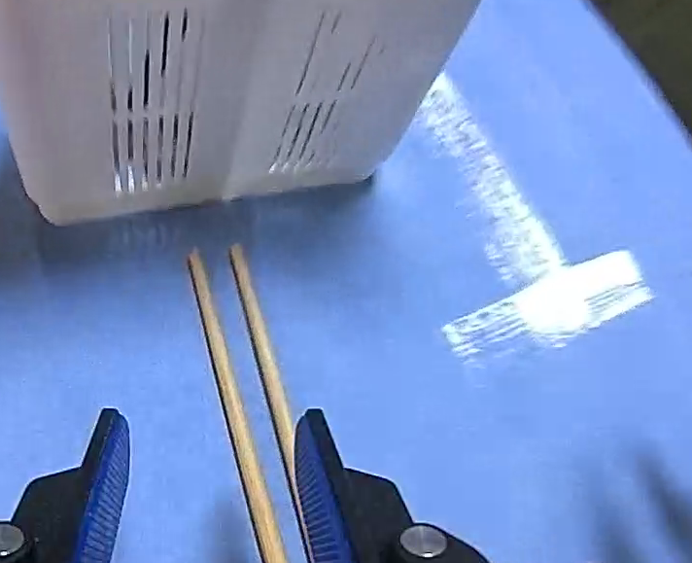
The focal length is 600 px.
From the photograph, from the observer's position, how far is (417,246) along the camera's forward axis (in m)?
0.232

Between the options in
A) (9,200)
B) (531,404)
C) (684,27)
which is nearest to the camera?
(9,200)

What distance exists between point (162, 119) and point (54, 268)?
69 millimetres

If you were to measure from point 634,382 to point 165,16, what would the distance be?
229 millimetres

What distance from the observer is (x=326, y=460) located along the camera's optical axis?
104mm

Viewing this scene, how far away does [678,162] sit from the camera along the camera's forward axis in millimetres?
321

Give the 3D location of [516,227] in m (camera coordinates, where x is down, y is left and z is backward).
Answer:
(-0.023, -0.075, -0.252)

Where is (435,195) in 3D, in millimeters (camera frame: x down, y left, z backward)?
(-35, -38, -246)

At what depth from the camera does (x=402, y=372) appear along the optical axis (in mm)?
207

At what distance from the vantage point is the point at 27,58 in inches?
4.56

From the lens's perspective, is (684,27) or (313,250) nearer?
(313,250)

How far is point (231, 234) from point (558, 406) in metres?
0.142

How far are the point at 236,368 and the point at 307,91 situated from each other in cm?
8.9

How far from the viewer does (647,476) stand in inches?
8.76

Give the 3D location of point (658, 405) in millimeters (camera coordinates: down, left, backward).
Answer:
(54, -143, -239)

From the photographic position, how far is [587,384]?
0.231m

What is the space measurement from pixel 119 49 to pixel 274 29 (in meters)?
0.039

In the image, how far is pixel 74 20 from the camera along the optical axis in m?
0.112

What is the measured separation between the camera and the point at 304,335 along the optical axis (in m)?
0.202

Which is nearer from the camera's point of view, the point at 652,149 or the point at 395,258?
the point at 395,258

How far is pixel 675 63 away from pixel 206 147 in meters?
0.687

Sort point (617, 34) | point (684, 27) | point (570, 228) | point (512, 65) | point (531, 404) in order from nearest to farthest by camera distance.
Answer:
point (531, 404), point (570, 228), point (512, 65), point (684, 27), point (617, 34)

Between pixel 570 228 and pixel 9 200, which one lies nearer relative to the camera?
pixel 9 200
